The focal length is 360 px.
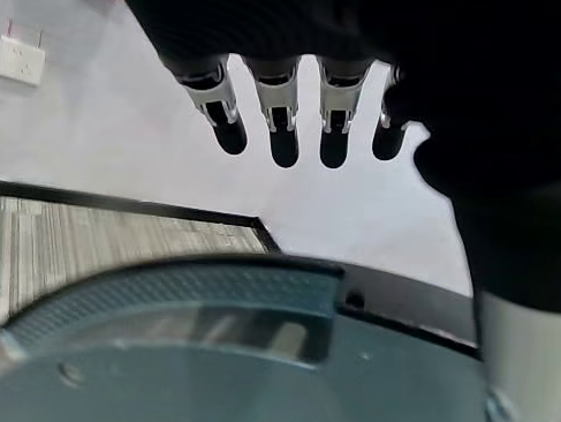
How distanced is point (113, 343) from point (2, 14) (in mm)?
865

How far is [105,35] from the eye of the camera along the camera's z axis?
81.1 cm

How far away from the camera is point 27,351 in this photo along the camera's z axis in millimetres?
116

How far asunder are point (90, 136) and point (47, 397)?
91.0cm

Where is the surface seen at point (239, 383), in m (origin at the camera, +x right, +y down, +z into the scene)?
(-0.013, 0.057, 0.121)

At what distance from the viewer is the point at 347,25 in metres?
0.060

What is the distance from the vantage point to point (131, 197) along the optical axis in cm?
107.0

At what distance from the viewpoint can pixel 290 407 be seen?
125mm

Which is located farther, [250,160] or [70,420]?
[250,160]

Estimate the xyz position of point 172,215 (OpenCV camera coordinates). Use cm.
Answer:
(-33.2, 1.2, 116.3)

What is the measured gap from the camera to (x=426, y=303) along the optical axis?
0.098 m

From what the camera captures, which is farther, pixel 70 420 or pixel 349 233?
pixel 349 233

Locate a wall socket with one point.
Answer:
(17,61)

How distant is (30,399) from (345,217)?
0.903 metres

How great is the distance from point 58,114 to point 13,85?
0.305ft

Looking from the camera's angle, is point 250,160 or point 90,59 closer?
point 90,59

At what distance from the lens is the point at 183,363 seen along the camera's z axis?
11.7 centimetres

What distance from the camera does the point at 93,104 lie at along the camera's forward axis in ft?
2.905
